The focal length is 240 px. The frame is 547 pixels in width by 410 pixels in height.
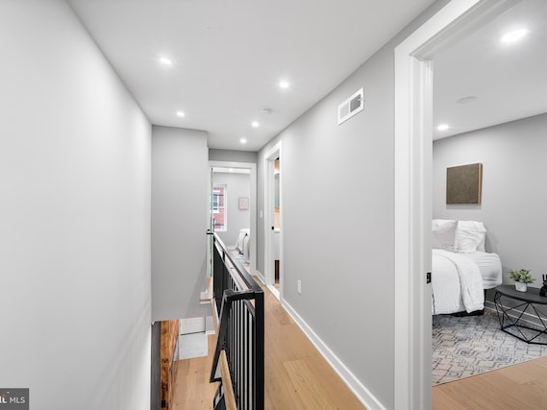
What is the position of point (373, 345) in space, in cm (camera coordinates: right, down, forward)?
(70, 99, 170)

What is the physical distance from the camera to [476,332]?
2.86 m

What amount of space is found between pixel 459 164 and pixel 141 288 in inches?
201

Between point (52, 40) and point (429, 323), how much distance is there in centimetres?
249

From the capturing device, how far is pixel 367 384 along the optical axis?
68.4 inches

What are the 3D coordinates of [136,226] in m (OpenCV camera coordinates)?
(-1.53, 0.24, 2.67)

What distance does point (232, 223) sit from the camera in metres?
8.43

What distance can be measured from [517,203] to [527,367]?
2.14 meters

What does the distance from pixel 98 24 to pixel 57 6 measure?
0.30 metres

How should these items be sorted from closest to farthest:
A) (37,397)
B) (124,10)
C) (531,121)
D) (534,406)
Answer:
(37,397) → (124,10) → (534,406) → (531,121)

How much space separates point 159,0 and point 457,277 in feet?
12.2

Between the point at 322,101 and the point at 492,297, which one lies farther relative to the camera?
the point at 492,297

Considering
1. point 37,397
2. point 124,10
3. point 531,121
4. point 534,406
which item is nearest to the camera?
point 37,397

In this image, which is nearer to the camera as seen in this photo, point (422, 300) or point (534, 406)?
point (422, 300)

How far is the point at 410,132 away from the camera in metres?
1.40

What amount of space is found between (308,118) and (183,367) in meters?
4.44

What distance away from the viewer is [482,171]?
3.74m

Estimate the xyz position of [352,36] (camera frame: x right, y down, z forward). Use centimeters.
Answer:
(51, -108, 155)

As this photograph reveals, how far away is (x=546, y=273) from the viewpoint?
9.94 feet

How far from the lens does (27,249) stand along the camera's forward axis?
0.99 m

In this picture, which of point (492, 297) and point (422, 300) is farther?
point (492, 297)

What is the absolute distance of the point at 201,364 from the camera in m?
4.08

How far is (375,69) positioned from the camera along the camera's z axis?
1.71 m
